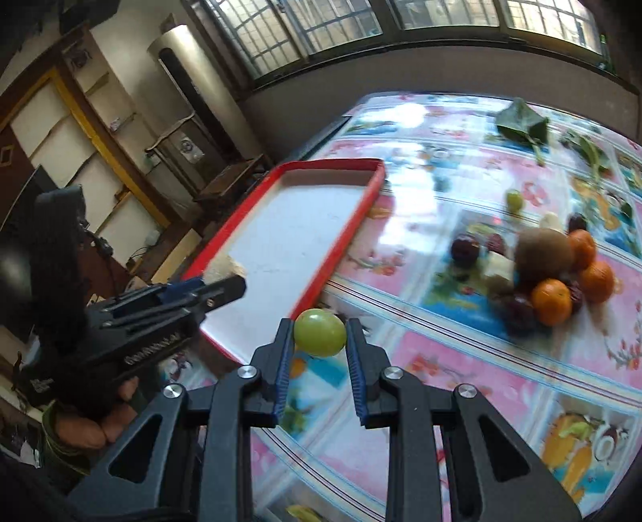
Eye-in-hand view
Which one is closer to the lens, pixel 142,116 or pixel 210,256, in this image?
Answer:
pixel 210,256
please estimate depth for pixel 417,73
In centimeters, please. Just the number.
Answer:
88.5
Depth to pixel 224,183, please. In centimeters, please. Just the number.
Answer:
137.7
Pixel 340,264 and pixel 151,198: which is further from the camera?
Answer:
pixel 151,198
